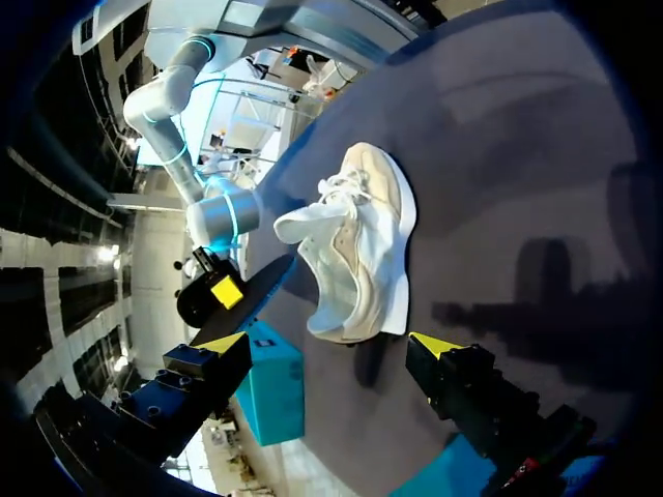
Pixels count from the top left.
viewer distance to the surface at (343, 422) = 34.9 cm
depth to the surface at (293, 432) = 46.2 cm
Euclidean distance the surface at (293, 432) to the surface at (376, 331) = 48.7 cm
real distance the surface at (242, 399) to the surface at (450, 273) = 80.6 cm
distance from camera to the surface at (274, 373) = 45.4 cm
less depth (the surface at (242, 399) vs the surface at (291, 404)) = The surface at (291, 404)
